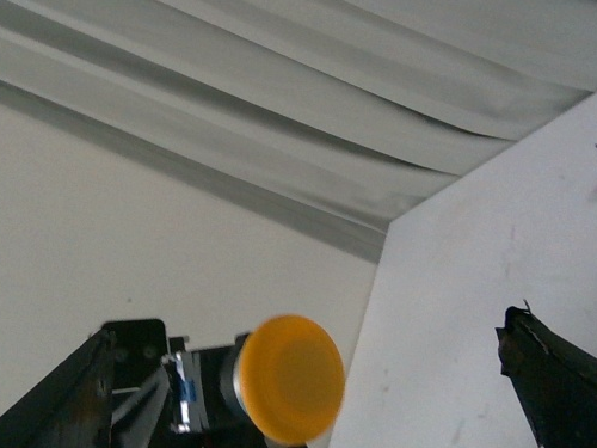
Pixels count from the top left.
The horizontal offset in the image from the tool tip to the yellow button @ (290, 374) is 0.2 centimeters right.
Aligning the fingers with the yellow button @ (290, 374), as seen in the wrist camera, takes a vertical move of 2.2 centimeters down.
Depth-wise, along the approach, the yellow button @ (290, 374) lies in front of the fingers by 0.9 centimeters.
